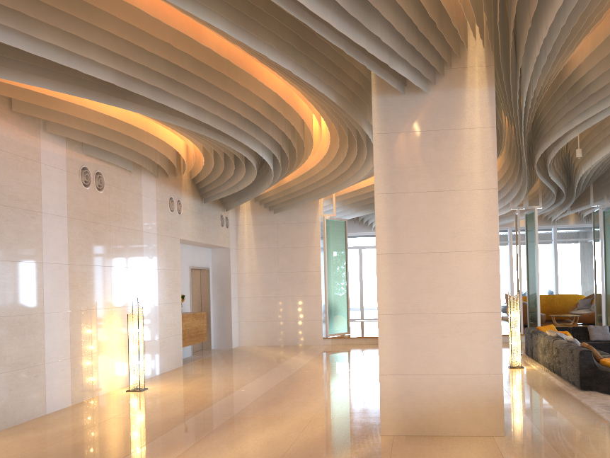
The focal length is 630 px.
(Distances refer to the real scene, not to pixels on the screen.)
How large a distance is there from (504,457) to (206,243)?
10.2 metres

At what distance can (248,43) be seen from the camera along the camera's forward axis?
5193 mm

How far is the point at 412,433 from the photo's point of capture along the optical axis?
20.5 ft

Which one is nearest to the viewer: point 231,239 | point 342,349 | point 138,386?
point 138,386

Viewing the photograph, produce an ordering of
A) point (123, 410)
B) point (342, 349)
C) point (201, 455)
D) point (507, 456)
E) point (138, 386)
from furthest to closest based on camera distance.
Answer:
point (342, 349) > point (138, 386) > point (123, 410) > point (201, 455) > point (507, 456)

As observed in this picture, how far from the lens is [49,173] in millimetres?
8560

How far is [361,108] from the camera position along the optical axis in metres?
7.52

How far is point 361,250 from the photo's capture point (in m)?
23.8

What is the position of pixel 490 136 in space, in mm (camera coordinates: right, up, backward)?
(1882, 937, -6369)

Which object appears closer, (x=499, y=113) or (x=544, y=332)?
(x=499, y=113)

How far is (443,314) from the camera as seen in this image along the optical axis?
6297 millimetres

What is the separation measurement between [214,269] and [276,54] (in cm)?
1134

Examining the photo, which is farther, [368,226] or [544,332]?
[368,226]

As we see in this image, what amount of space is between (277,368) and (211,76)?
6.60 meters

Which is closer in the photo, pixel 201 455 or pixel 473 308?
pixel 201 455

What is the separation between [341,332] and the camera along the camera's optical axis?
16.9 metres

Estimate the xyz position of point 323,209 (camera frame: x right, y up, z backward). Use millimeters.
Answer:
(486, 521, -16844)

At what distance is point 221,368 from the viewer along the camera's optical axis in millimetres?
12170

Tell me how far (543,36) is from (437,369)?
3.25 m

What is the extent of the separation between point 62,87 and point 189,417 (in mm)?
3974

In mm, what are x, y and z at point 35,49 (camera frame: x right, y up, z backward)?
(-2182, 1450, -5346)

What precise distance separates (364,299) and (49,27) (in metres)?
19.3

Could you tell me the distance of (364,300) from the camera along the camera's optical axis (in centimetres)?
2360
